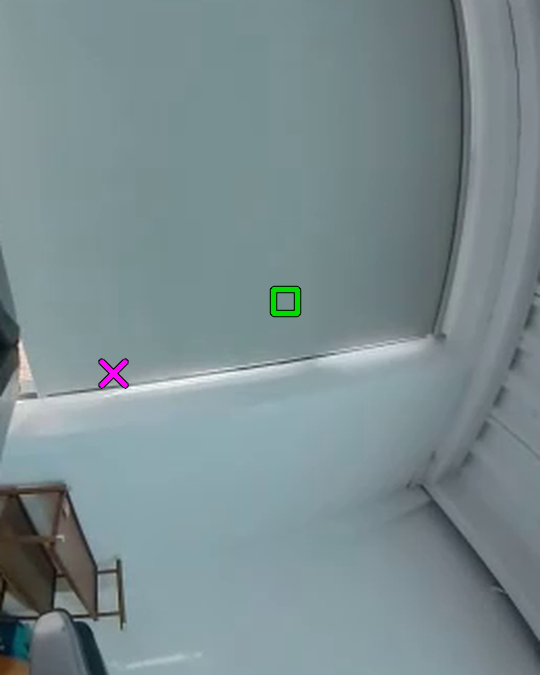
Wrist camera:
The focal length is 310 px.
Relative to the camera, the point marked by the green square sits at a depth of 1.26 m.
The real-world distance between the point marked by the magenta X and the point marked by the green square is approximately 0.73 m.
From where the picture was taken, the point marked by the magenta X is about 1.08 m away.
